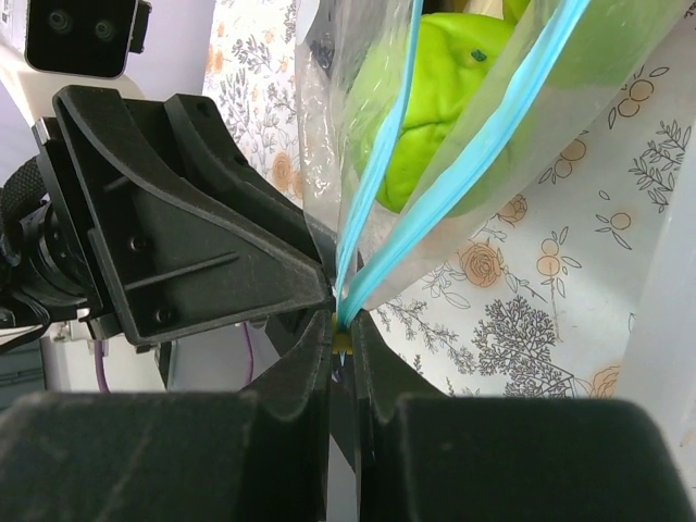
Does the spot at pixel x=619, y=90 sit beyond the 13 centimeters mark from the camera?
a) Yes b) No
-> a)
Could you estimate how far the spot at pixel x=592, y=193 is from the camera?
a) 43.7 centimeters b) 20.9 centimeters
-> b)
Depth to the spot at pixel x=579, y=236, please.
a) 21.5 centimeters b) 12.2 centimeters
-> a)
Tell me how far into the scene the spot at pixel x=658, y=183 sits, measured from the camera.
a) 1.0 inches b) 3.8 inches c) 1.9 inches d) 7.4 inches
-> d)
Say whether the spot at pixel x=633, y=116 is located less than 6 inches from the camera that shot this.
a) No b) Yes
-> a)
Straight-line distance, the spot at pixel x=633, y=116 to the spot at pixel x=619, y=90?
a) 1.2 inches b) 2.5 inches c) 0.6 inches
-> c)
